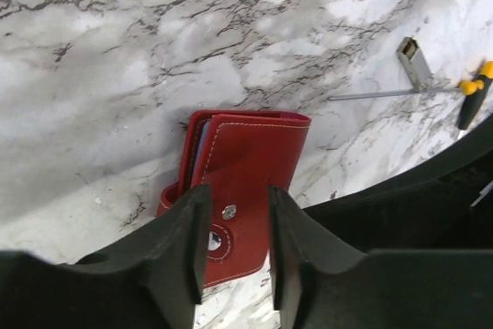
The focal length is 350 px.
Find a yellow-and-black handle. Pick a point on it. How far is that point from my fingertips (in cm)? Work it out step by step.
Where the fingertips would meet: at (238, 193), depth ≈ 14.9 cm
Yellow-and-black handle: at (475, 88), depth ≈ 34.9 cm
Forward = object depth - fingertip depth = 34.9 - 14.9 = 20.0 cm
Right of the fingertips ≈ 23.3 cm
Down from the fingertips ≈ -8.1 cm
Distance = sqrt(forward^2 + right^2 + down^2) = sqrt(20.0^2 + 23.3^2 + (-8.1)^2) = 31.8 cm
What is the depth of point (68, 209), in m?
0.150
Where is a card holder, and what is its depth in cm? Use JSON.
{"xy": [240, 153], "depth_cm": 16.6}
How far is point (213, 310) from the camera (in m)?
0.254
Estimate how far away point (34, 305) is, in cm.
3.4
